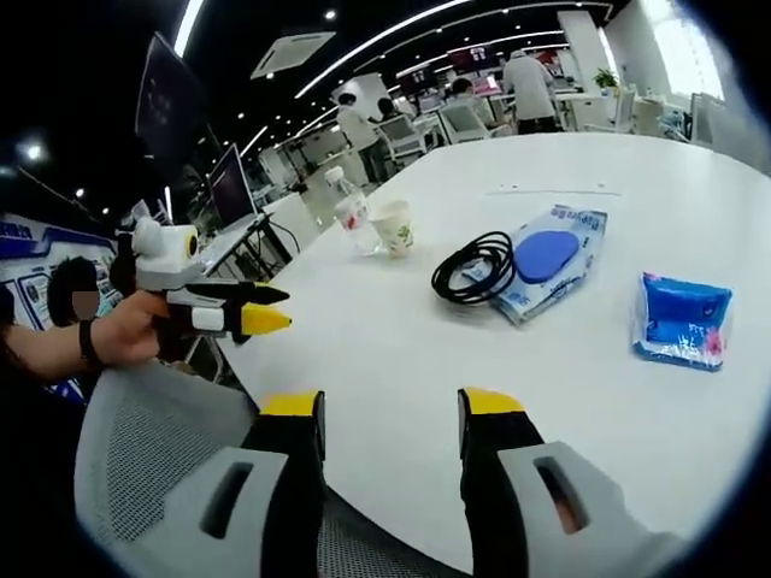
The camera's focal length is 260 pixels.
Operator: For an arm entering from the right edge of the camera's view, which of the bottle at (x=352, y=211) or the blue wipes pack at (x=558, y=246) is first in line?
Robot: the blue wipes pack
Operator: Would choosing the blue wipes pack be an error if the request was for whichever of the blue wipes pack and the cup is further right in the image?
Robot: no
